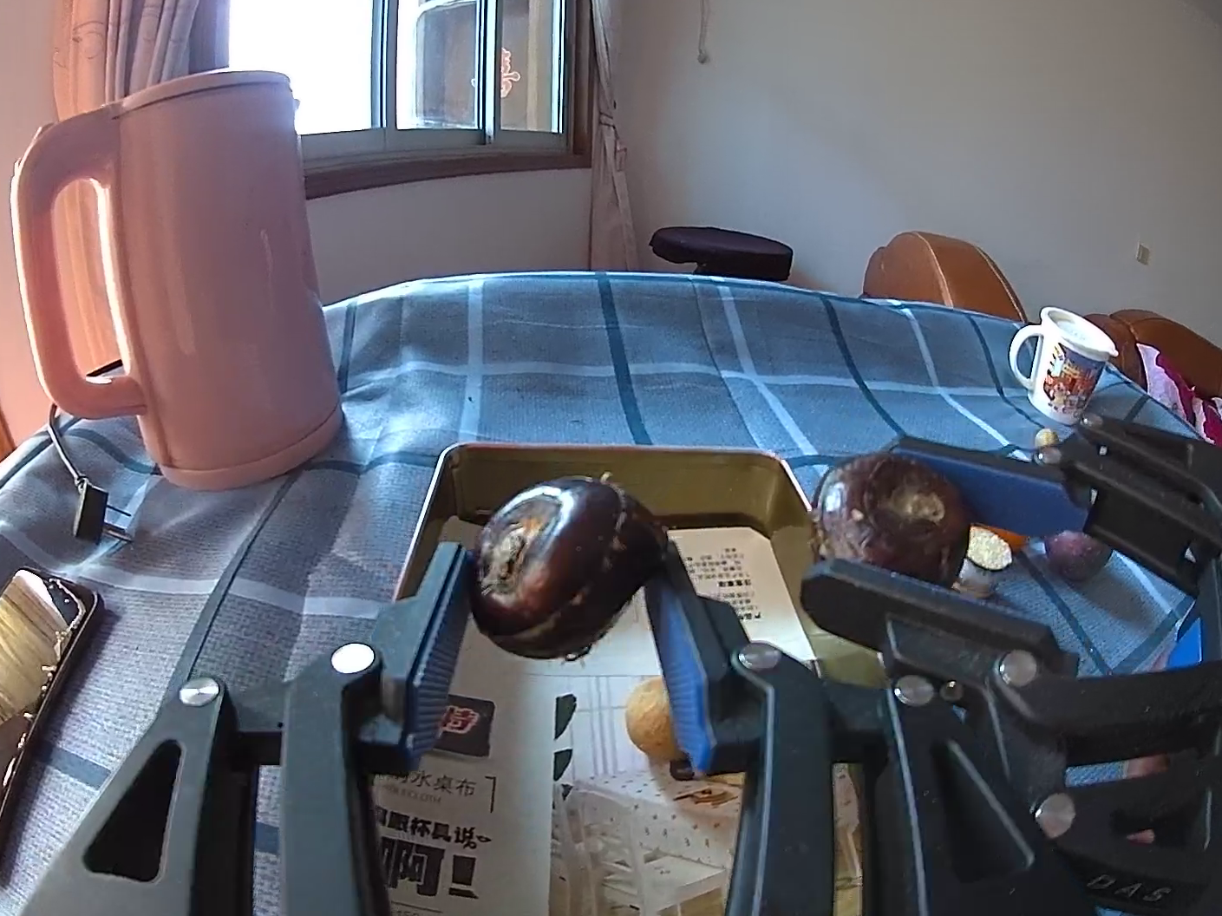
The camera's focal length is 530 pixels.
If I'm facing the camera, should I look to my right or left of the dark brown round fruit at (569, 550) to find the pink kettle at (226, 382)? right
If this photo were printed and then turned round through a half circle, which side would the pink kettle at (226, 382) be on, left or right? right
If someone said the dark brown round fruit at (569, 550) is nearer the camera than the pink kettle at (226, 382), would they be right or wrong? right
